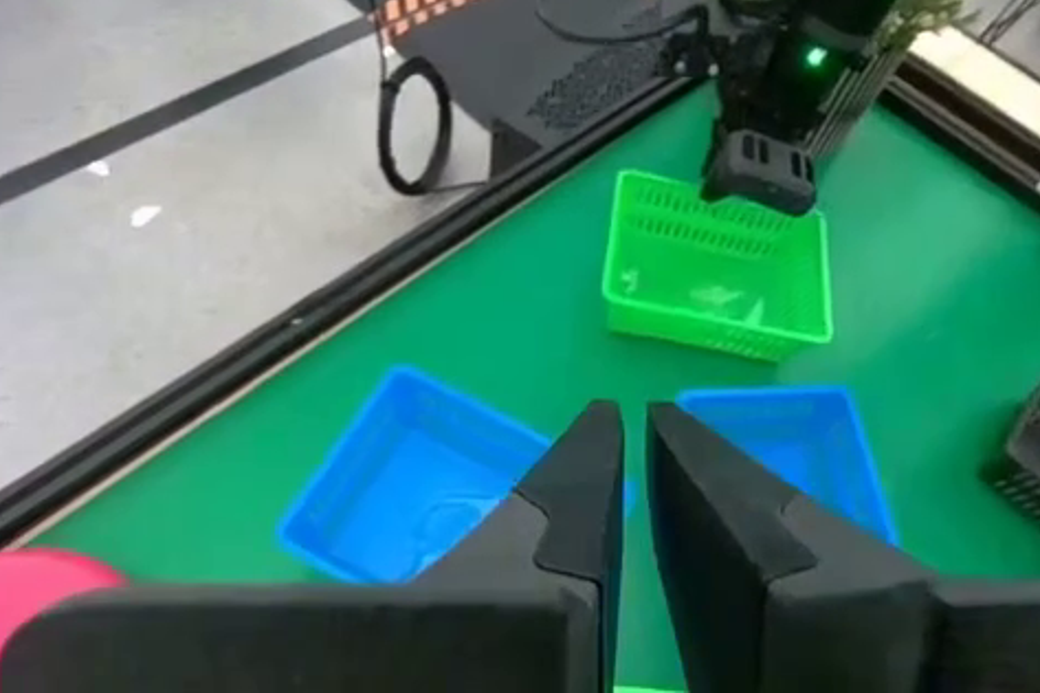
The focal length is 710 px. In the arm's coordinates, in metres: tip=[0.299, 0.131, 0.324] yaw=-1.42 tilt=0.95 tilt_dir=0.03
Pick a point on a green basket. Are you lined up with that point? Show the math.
Green basket: at (713, 265)
Spot straight below the gripper: (499, 678)
Error right in the image ≈ 0.145 m
Error up in the image ≈ 0.283 m
Image right, in the arm's axes = (cos(yaw), sin(yaw)) = (cos(-1.42), sin(-1.42)) = (0.150, -0.989)
Image up, in the arm's axes = (-sin(yaw), cos(yaw)) = (0.989, 0.150)
Move = error right × image right + error up × image up = 0.145 × (0.150, -0.989) + 0.283 × (0.989, 0.150) = (0.302, -0.101) m
Goal = tip + move = (0.299, 0.131) + (0.302, -0.101) = (0.601, 0.030) m
Length of the move = √(0.302² + (-0.101)²) = 0.318 m
Lined up (within 0.02 m)? 0.318 ≥ 0.02, so no
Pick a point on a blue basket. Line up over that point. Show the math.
Blue basket: at (792, 425)
Spot straight below the gripper: (499, 678)
Error right in the image ≈ 0.178 m
Error up in the image ≈ 0.146 m
Image right, in the arm's axes = (cos(yaw), sin(yaw)) = (cos(-1.42), sin(-1.42)) = (0.150, -0.989)
Image up, in the arm's axes = (-sin(yaw), cos(yaw)) = (0.989, 0.150)
Move = error right × image right + error up × image up = 0.178 × (0.150, -0.989) + 0.146 × (0.989, 0.150) = (0.171, -0.154) m
Goal = tip + move = (0.299, 0.131) + (0.171, -0.154) = (0.470, -0.023) m
Length of the move = √(0.171² + (-0.154)²) = 0.230 m
Lined up already (within 0.02 m)? 0.230 ≥ 0.02, so no
